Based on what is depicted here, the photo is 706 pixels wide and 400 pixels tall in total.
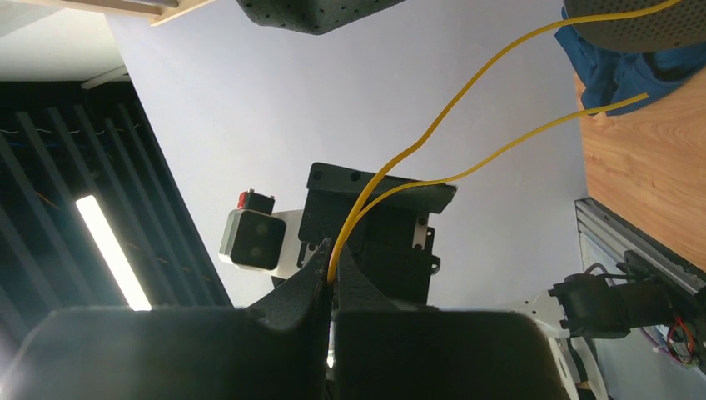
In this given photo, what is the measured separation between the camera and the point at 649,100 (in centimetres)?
43.9

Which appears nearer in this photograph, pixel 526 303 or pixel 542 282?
pixel 526 303

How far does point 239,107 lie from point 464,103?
516mm

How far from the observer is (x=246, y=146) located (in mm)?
877

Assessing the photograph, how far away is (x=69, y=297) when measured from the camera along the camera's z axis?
68.09 inches

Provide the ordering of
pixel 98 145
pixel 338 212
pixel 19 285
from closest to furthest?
1. pixel 338 212
2. pixel 19 285
3. pixel 98 145

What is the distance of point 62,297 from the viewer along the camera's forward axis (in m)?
1.714

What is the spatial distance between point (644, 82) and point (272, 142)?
27.37 inches

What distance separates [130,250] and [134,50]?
1573 millimetres

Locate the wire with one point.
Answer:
(434, 125)

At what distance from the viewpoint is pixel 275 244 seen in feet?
0.944

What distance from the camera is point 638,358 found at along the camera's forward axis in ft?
2.152

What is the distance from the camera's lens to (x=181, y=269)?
2322mm

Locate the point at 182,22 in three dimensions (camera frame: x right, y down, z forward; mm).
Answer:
(-380, -398, 809)

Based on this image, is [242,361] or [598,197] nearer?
[242,361]

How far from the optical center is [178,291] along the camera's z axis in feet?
7.494

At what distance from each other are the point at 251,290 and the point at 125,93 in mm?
1866

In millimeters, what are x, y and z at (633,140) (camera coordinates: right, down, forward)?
(413, -84, 516)
